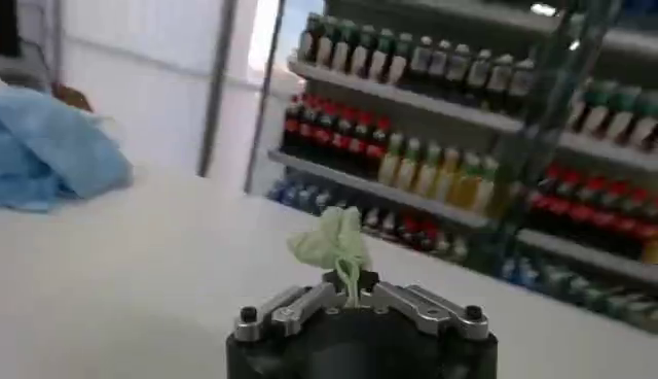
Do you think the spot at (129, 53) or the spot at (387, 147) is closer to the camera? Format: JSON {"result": "spot at (387, 147)"}
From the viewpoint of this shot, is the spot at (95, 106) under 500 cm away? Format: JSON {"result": true}
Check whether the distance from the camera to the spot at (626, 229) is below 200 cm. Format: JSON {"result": true}
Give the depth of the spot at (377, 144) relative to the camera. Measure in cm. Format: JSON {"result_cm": 131}
